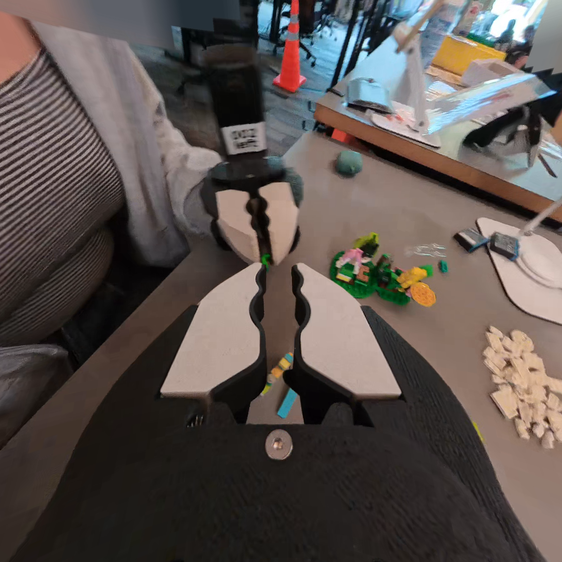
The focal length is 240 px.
1. Is distance camera to the surface at 49,188 smaller than 40 cm? Yes or no?
Yes.
2. distance from the surface at 202,253 to the surface at 407,37? No need to be exact.
Around 47 cm.
3. Tell me which of the surface at 210,136 and the surface at 286,444 is more distant from the lens.
The surface at 210,136.
4. Range to the surface at 398,211? No need to be exact.
Around 44 cm.
5. The surface at 202,253 is how far from the camera? No need to be exact.
Around 29 cm.
6. What's the range from the camera to the surface at 366,200? No need to be exact.
Around 44 cm.
